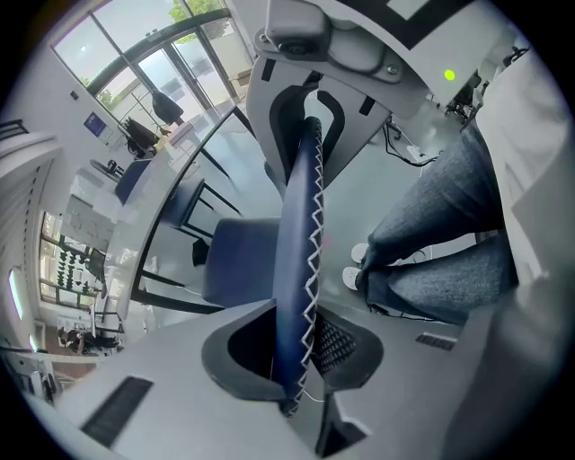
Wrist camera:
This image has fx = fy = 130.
Point (328, 227) is at a depth of 38.1 inches.
Between point (178, 301) and point (399, 160), the greater distance from the camera belongs to point (399, 160).
Point (399, 160) and point (204, 132) are 62.2 inches apart.
The depth of point (195, 278) is 41.5 inches.
In camera coordinates, point (185, 303) has a depth of 18.2 inches.
Looking through the camera, point (181, 306) is about 17.1 inches away.
Measured from the camera, point (204, 132) is 17.3 inches away.
